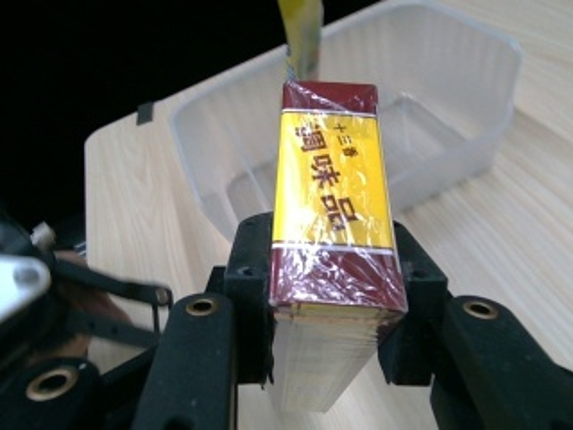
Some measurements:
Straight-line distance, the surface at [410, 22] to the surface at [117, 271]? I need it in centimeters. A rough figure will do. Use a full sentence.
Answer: The distance of the surface at [410, 22] from the surface at [117, 271] is about 35 cm.
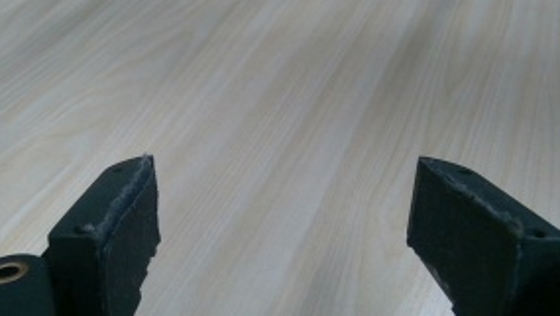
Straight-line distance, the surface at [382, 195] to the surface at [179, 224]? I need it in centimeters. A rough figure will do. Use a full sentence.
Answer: The distance of the surface at [382, 195] from the surface at [179, 224] is about 10 cm.
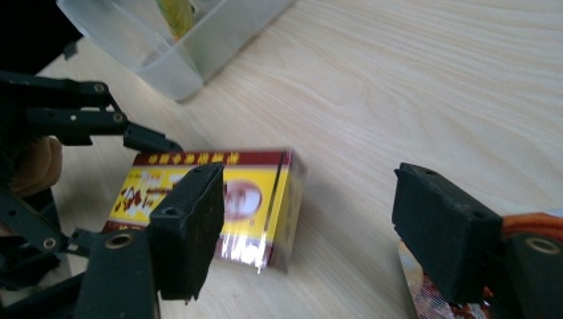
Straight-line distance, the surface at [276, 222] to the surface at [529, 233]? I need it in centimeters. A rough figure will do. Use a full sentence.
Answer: The distance of the surface at [276, 222] from the surface at [529, 233] is about 9 cm.
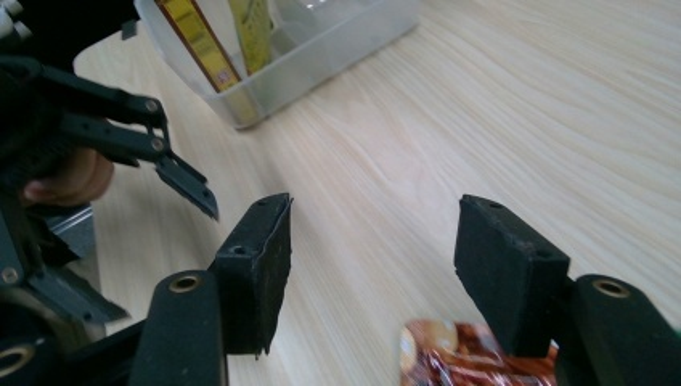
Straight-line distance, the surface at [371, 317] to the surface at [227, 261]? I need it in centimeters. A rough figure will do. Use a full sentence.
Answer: The distance of the surface at [371, 317] from the surface at [227, 261] is about 16 cm.
